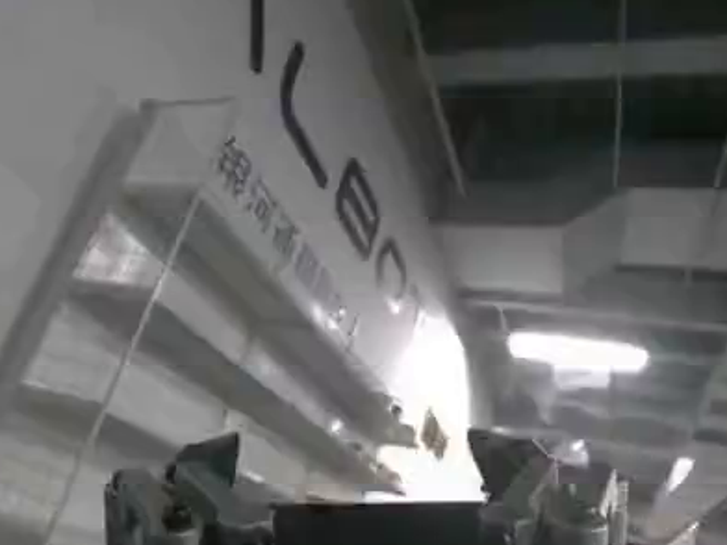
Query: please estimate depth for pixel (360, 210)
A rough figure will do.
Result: about 3.2m
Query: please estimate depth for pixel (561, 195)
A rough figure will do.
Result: about 4.0m
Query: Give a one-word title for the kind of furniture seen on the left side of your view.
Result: Shelves
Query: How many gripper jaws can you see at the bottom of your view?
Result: There are two gripper jaws, one on the left and one on the right.
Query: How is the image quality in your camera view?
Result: The image is blurry and nearly colourless, with some overexposed bright areas.
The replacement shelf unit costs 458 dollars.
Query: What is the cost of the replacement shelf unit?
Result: The replacement shelf unit costs 458 dollars.
